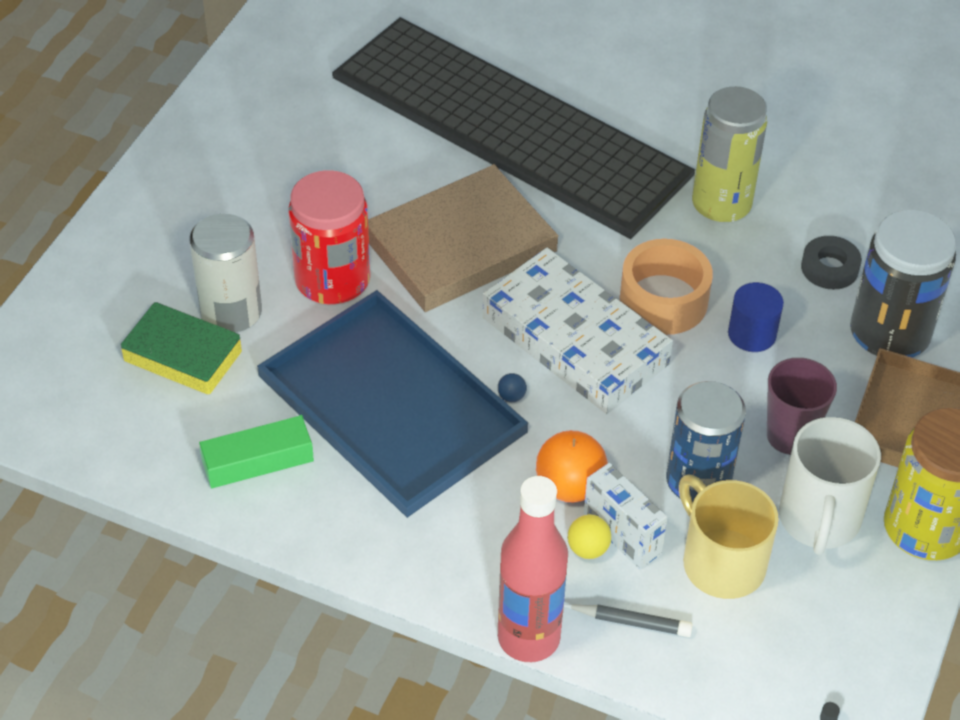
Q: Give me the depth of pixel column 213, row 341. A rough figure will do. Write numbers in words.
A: one hundred ninety-six centimetres
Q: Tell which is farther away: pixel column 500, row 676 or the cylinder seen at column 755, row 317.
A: pixel column 500, row 676
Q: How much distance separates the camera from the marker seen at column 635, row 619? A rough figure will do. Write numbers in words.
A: one hundred seventy-seven centimetres
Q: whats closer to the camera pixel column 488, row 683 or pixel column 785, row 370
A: pixel column 785, row 370
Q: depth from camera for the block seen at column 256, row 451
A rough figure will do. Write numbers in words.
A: one hundred eighty-six centimetres
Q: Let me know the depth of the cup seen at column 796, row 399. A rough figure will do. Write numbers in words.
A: one hundred ninety-two centimetres
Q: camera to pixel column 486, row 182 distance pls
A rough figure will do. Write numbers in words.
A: two hundred eleven centimetres
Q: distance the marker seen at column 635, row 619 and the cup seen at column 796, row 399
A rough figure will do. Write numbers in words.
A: thirty-one centimetres
